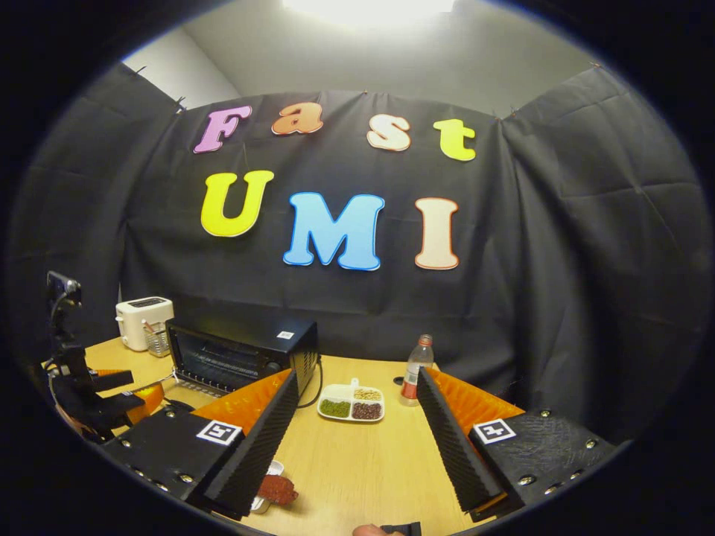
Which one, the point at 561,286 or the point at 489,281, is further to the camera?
the point at 489,281

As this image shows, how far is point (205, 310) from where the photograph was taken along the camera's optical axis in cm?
60.4

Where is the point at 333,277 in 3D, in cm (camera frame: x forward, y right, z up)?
(88.4, -9.0, -3.9)

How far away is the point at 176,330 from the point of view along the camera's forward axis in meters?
0.451

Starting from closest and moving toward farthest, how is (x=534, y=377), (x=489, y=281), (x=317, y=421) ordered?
(x=317, y=421)
(x=534, y=377)
(x=489, y=281)

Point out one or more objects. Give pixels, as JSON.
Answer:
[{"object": "small white dish", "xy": [275, 469]}]

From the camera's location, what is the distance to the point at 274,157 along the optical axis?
882 millimetres

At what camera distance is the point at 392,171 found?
2.983 ft

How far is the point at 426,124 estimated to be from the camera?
914 mm

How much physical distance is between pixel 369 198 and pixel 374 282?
1.222ft

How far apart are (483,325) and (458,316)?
0.117 metres

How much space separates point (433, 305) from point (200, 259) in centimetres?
97.8

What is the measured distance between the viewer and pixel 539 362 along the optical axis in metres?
0.576

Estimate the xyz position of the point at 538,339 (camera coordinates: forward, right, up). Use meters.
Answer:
(0.610, 0.618, -0.273)

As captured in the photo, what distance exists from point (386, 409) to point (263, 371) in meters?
0.317

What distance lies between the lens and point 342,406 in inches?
19.40

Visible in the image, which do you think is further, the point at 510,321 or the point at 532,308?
the point at 510,321

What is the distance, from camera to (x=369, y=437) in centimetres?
38.0
